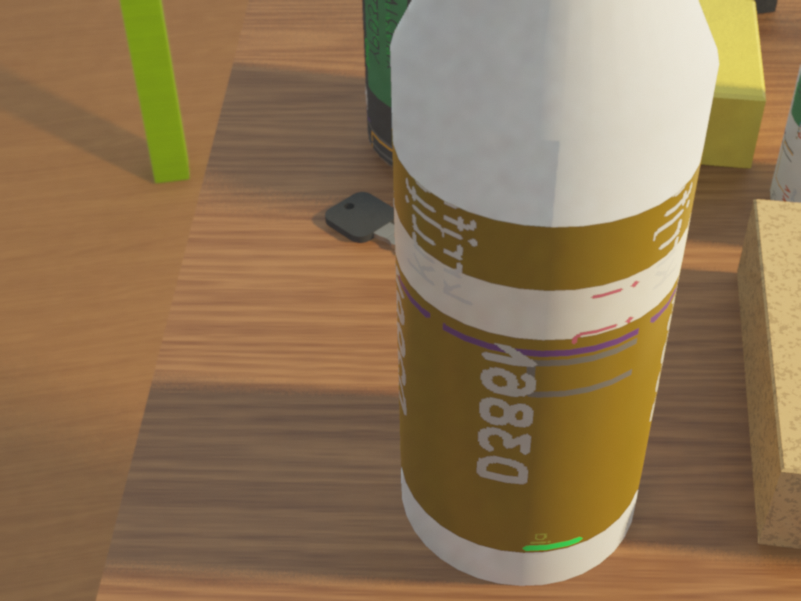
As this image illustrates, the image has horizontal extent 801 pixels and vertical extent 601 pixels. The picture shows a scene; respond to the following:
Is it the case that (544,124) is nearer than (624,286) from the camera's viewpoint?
Yes

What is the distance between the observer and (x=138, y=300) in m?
1.518

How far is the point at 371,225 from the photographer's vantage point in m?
0.429

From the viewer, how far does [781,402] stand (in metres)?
0.321

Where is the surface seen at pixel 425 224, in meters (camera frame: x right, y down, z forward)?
(0.005, -0.016, 0.250)

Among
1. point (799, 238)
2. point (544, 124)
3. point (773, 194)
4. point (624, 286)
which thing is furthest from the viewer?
point (773, 194)

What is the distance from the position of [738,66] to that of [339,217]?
0.164 meters

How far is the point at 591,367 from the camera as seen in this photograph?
0.263m

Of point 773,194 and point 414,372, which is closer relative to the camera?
point 414,372

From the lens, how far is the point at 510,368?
26.2cm

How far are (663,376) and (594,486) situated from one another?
0.298ft

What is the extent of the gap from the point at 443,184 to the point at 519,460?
0.079 metres

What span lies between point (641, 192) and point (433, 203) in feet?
0.139

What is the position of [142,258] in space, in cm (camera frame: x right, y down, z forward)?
(-34.8, -5.6, 158.1)

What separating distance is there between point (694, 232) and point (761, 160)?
5.6 cm

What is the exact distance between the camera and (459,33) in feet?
0.731

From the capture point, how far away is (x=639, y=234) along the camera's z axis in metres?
0.241

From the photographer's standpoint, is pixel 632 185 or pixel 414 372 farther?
pixel 414 372

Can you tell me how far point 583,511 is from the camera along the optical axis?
300 mm

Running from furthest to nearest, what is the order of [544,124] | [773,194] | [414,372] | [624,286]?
[773,194]
[414,372]
[624,286]
[544,124]

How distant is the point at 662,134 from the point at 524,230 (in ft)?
0.107

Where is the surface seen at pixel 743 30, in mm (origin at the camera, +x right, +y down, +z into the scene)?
(137, -108, 469)

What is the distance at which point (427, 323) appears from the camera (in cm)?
26.9
